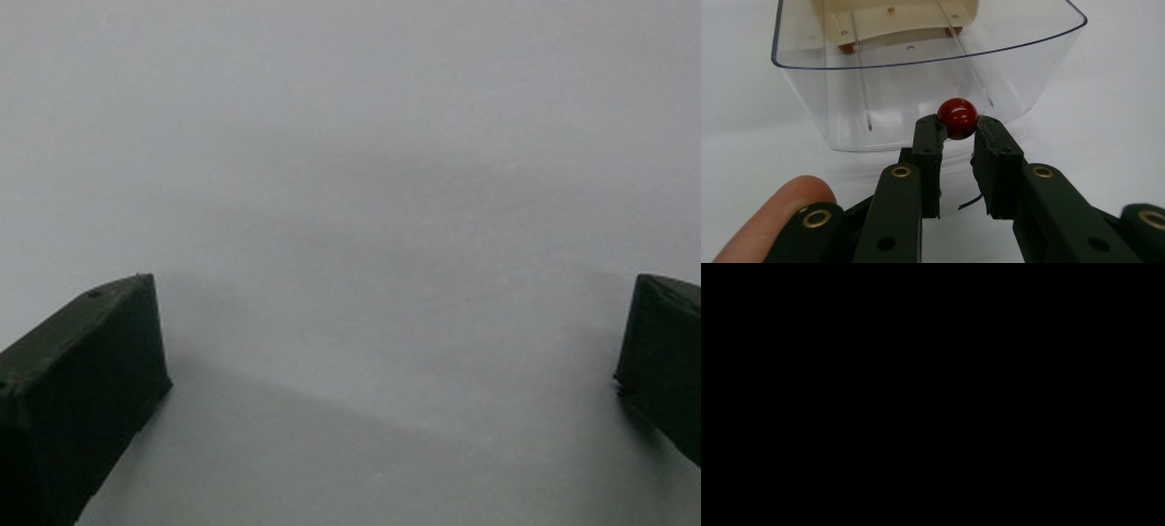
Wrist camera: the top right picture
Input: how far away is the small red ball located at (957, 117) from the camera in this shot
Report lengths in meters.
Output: 0.097m
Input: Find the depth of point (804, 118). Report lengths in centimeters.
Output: 16.3cm
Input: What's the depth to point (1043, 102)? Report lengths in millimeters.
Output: 176mm
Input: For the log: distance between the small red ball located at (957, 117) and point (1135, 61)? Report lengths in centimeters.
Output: 20.9cm
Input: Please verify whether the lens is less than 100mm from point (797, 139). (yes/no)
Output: No
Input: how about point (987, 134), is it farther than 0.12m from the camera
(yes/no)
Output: No
